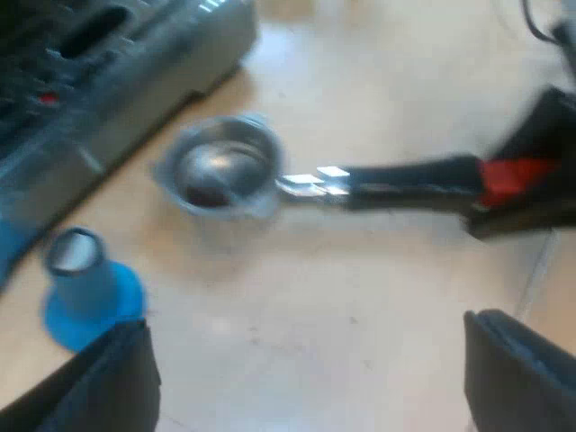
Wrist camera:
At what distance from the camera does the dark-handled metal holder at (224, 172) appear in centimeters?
32.3 cm.

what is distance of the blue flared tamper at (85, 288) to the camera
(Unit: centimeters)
23.8 cm.

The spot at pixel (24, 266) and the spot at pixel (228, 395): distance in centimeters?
13.1 cm.

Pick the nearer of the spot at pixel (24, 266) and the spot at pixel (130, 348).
The spot at pixel (130, 348).

